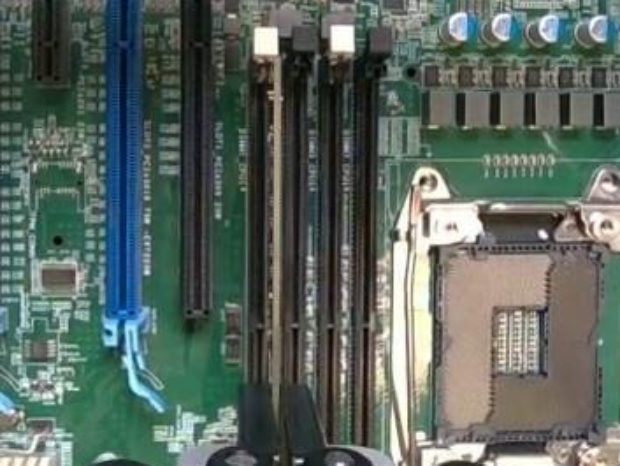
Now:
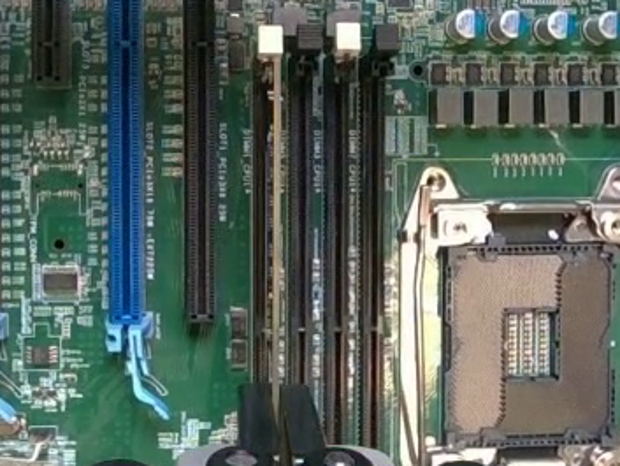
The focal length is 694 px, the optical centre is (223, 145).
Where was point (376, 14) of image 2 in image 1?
[371, 17]
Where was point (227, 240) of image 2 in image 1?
[222, 237]
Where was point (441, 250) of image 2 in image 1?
[433, 249]
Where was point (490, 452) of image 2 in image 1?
[479, 447]
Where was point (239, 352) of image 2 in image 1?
[234, 348]
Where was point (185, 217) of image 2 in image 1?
[181, 214]
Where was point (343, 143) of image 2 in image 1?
[337, 143]
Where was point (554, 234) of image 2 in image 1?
[543, 234]
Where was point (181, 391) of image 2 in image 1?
[177, 385]
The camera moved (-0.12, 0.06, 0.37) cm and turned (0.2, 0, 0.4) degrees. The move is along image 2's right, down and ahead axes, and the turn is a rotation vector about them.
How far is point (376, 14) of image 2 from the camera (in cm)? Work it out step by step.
In image 1: (371, 17)
Lens distortion: small
With the camera's turn undone = (371, 17) rotated by (-0.2, 0, -0.4) degrees = (370, 18)
Parallax in x = 370 − 376 = -6 px, too small to triangulate
Estimated depth ≈ 20.1 cm
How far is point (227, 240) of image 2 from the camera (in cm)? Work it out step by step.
In image 1: (222, 237)
Lens distortion: small
With the camera's turn undone = (222, 237) rotated by (-0.2, 0, -0.4) degrees = (223, 239)
Parallax in x = 223 − 227 = -4 px, too small to triangulate
Estimated depth ≈ 19.9 cm
